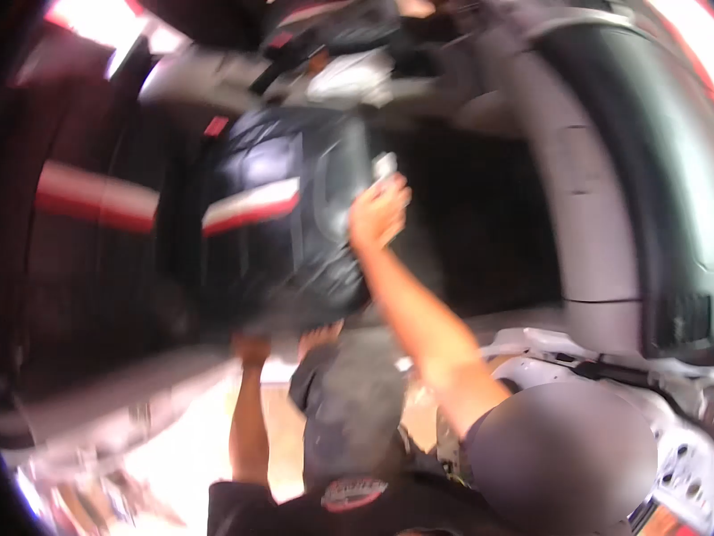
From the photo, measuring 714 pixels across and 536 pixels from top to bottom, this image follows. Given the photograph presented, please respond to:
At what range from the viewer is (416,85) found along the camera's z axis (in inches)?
20.50

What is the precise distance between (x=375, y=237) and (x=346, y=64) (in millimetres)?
446

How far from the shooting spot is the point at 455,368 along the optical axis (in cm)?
26.0

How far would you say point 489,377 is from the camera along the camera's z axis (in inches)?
9.84

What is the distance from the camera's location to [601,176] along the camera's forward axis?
0.237 meters

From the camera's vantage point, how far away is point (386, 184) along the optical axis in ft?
1.603

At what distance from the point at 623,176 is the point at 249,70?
2.522 feet

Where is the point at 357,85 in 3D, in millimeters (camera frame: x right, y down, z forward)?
(-7, -418, 532)

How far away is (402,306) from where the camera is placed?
1.123 ft

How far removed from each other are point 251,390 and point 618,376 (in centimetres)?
73.8

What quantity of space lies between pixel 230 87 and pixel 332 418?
0.696 metres

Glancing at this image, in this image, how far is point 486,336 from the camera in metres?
0.714

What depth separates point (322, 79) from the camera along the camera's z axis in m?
0.554

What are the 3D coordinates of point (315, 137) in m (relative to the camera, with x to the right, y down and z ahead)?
(-0.088, -0.260, 0.505)

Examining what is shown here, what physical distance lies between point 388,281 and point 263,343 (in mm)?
348

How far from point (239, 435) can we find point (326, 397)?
27.3 centimetres

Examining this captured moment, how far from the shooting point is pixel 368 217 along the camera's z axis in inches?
18.95

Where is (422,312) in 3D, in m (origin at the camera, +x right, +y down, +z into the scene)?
(0.079, 0.054, 0.325)
